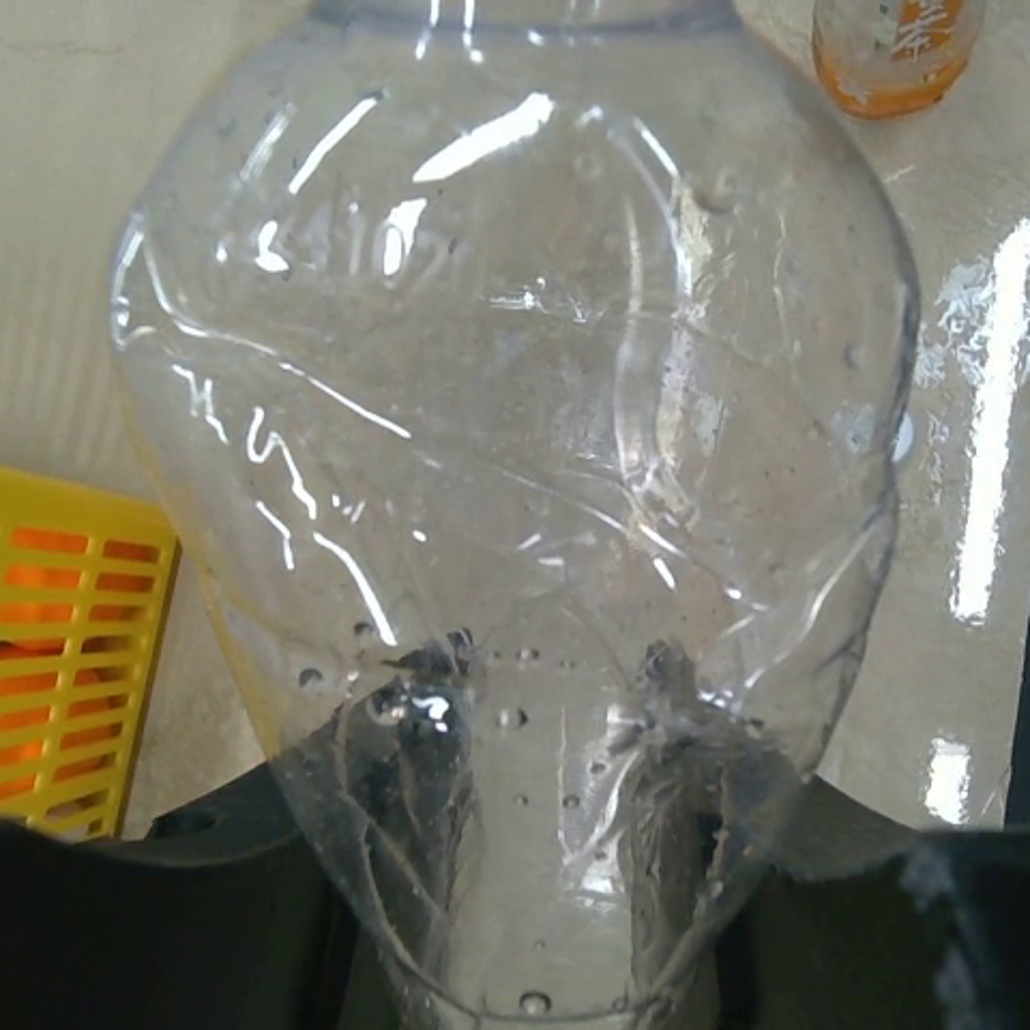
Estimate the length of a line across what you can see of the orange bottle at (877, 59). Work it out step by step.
Actual span ~ 5.8 cm
Edge pixels: (816, 59), (968, 59)
Span in the image = 968 - 816 = 152 px
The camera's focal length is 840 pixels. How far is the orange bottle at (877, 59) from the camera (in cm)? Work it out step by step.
Distance = focal length * actual span / span in the image = 840 * 5.8 / 152 = 32.1 cm
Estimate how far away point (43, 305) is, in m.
0.450
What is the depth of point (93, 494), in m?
0.356
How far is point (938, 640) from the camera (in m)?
0.345
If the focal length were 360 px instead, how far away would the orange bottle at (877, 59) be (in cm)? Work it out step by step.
Distance = focal length * actual span / span in the image = 360 * 5.8 / 152 = 13.7 cm
